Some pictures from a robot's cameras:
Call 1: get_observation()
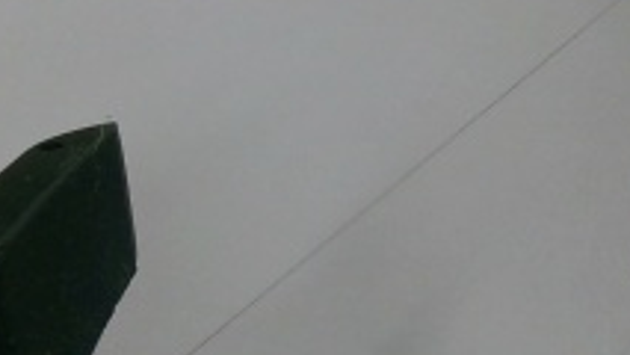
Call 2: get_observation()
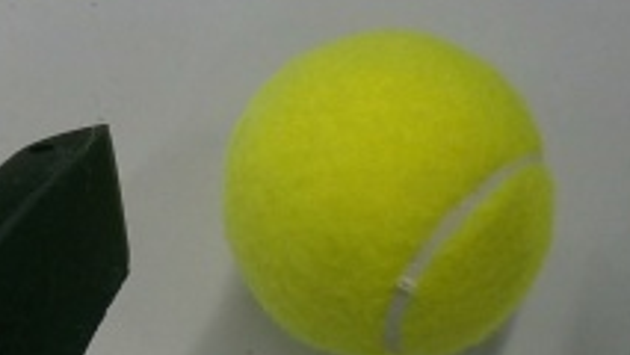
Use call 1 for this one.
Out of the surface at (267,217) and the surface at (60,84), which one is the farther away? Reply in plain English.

The surface at (60,84) is further.

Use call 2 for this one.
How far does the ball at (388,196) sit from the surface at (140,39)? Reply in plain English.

I get 11.1 cm.

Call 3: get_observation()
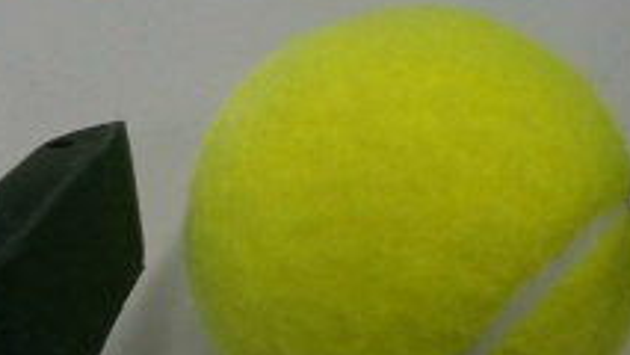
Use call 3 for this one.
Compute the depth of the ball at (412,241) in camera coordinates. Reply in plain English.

Maybe 6.5 cm.

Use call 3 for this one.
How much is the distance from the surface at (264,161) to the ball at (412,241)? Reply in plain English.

I get 1.9 cm.

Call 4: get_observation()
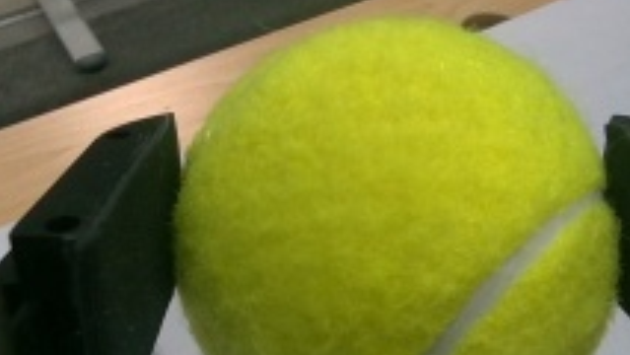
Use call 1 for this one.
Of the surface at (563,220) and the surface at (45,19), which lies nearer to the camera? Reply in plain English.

Pretty sure it's the surface at (563,220).

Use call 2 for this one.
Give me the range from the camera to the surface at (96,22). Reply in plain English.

18.6 cm.

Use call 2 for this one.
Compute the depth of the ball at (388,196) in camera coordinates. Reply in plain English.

Somewhere near 10.1 cm.

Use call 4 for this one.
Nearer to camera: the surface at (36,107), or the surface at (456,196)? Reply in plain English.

The surface at (456,196) is the nearer one.

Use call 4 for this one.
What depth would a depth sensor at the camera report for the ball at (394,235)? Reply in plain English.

6.4 cm from the camera.

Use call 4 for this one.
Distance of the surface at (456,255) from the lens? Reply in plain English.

Estimated at 6.3 cm.

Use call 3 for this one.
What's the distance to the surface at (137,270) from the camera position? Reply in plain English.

Its depth is about 10.0 cm.

